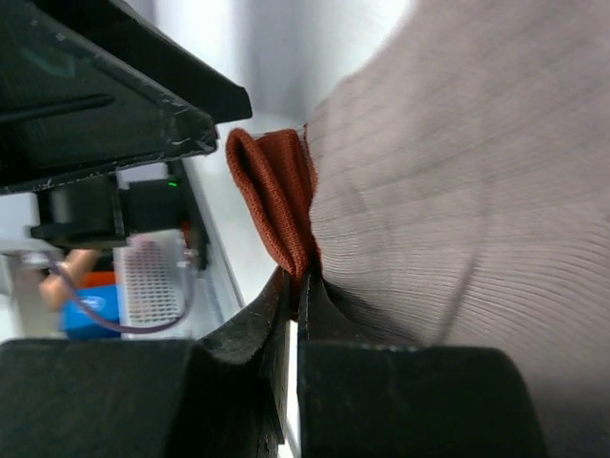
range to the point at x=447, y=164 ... 3 inches
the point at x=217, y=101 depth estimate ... 7 inches
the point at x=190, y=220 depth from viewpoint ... 16 inches
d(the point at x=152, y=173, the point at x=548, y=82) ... 19 inches
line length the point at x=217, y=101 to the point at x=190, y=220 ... 10 inches
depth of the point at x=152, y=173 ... 18 inches
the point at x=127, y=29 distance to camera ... 6 inches
